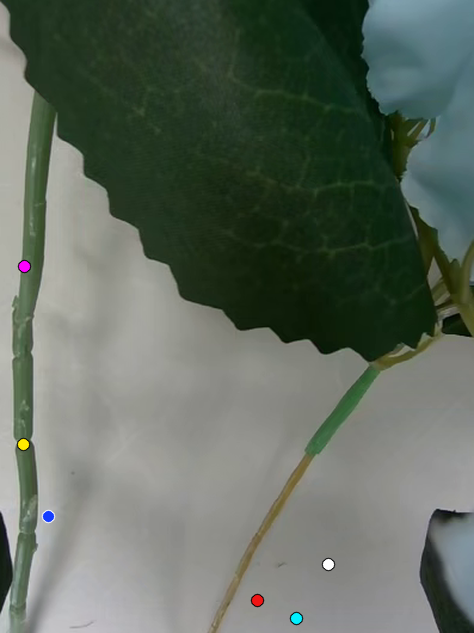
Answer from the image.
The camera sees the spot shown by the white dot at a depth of 188 millimetres.
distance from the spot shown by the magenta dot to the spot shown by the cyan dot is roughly 174 millimetres
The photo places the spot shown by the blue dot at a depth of 178 millimetres.
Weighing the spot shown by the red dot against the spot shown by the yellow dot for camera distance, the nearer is the spot shown by the yellow dot.
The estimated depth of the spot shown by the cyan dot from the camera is 197 millimetres.
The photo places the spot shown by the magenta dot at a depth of 147 millimetres.
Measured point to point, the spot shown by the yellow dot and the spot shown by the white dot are 125 millimetres apart.
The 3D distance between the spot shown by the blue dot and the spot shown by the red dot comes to 90 millimetres.
